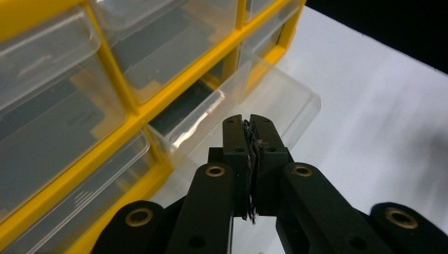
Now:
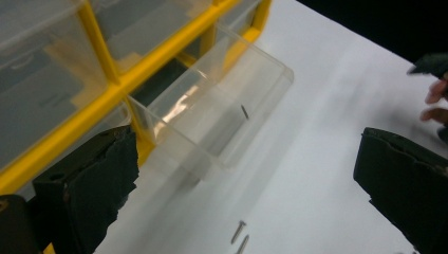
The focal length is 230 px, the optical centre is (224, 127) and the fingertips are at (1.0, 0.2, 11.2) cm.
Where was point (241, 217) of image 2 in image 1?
[260, 250]
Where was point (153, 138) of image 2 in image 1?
[172, 162]
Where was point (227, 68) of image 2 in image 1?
[250, 89]
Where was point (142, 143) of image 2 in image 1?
[161, 165]
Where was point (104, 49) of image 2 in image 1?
[121, 81]
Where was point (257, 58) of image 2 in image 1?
[281, 79]
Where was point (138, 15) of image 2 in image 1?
[158, 45]
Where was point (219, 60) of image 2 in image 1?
[241, 82]
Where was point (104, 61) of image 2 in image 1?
[121, 94]
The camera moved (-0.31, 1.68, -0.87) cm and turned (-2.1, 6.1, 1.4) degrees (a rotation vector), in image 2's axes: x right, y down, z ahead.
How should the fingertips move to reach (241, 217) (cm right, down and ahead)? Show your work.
In image 1: (260, 250)
Lens distortion: small
With the camera's turn undone = (260, 250) rotated by (2.1, -6.1, -1.4) degrees = (238, 237)
Disparity in y = 237 - 217 = 20 px
Pixels from centre = 237 - 127 = 110 px
Depth = (focal length · move down - pixels from centre · move ahead) / disparity = (230 · 1.68 - 110 · (-0.87)) / 20 = (386.4 - (-95.7)) / 20 = 482.1 / 20 = 24.1 cm
Right of the camera = (x - centre x) · depth / focal length = (241 - 224) · 24.1 / 230 = 1.8 cm
Down from the camera = (y - centre y) · depth / focal length = (217 - 127) · 24.1 / 230 = 9.4 cm
Offset = (right, down, depth) - fingertips = (1.8, 9.4, 24.1) - (1.0, 0.2, 11.2) = (0.8, 9.2, 12.9) cm
Would closing now pinch that exact spot? no
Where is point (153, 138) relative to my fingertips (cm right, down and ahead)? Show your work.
In image 1: (172, 162)
Lens distortion: small
With the camera's turn undone = (172, 162) rotated by (2.1, -6.1, -1.4) degrees = (147, 156)
Disparity in y = 156 - 138 = 18 px
Pixels from centre = 156 - 127 = 29 px
Depth = (focal length · move down - pixels from centre · move ahead) / disparity = (230 · 1.68 - 29 · (-0.87)) / 18 = (386.4 - (-25.23)) / 18 = 411.63 / 18 = 22.9 cm
Right of the camera = (x - centre x) · depth / focal length = (153 - 224) · 22.9 / 230 = -7.1 cm
Down from the camera = (y - centre y) · depth / focal length = (138 - 127) · 22.9 / 230 = 1.1 cm
Offset = (right, down, depth) - fingertips = (-7.1, 1.1, 22.9) - (1.0, 0.2, 11.2) = (-8.1, 0.9, 11.7) cm
Would closing now pinch that exact spot? no
